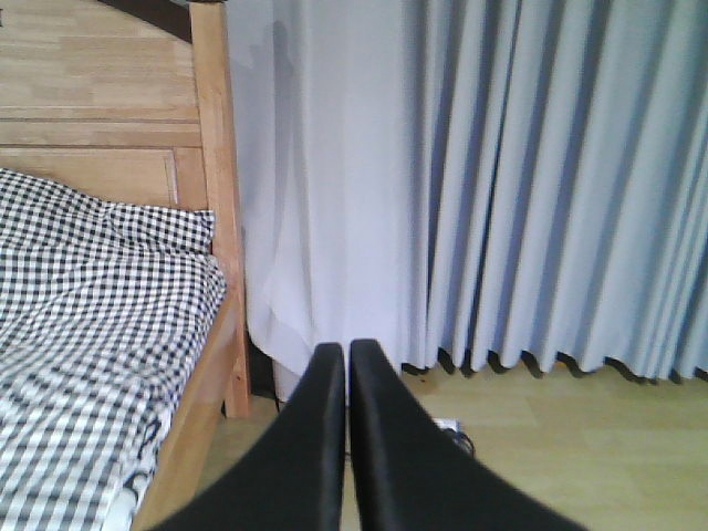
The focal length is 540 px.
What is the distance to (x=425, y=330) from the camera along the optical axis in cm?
157.5

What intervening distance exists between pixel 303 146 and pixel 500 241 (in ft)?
1.970

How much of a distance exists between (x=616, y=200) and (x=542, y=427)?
25.00 inches

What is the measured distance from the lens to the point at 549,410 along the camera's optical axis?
1531 mm

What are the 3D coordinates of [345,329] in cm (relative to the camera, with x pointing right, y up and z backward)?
(0.9, -22.4, -140.3)

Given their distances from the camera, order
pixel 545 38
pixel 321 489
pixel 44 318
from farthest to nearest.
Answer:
pixel 545 38
pixel 44 318
pixel 321 489

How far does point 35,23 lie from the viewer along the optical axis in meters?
1.101

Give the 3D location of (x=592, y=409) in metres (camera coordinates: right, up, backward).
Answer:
(0.695, -0.468, -1.539)

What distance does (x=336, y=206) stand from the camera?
4.357 feet

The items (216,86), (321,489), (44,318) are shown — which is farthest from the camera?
(216,86)

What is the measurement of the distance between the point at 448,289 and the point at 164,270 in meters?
0.828

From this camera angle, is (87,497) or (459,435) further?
(459,435)

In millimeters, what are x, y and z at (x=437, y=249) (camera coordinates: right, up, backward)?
(257, -21, -1481)

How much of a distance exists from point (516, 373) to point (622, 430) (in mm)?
318

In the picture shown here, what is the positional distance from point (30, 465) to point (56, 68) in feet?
2.779

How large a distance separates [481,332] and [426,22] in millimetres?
853

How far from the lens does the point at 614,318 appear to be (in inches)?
63.09

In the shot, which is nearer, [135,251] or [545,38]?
[135,251]

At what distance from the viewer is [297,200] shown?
131.8cm

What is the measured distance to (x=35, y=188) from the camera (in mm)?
1142

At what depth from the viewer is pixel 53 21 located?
1101 mm

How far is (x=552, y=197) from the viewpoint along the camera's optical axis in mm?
1458
